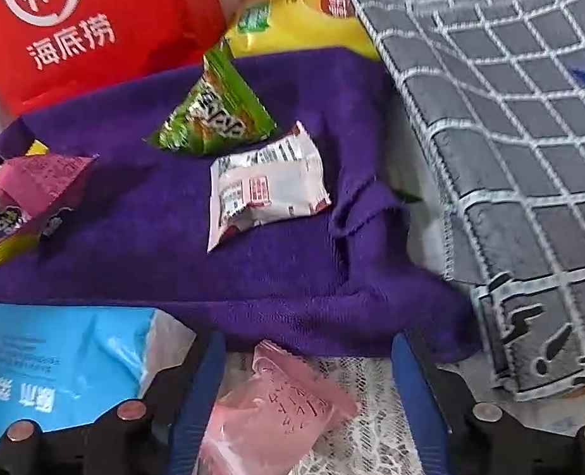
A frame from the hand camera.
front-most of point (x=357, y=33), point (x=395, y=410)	Point (x=395, y=410)
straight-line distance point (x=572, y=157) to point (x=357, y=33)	7 inches
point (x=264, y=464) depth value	5 inches
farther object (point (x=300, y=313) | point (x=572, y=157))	Point (x=572, y=157)
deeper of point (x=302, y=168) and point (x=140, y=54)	Point (x=140, y=54)
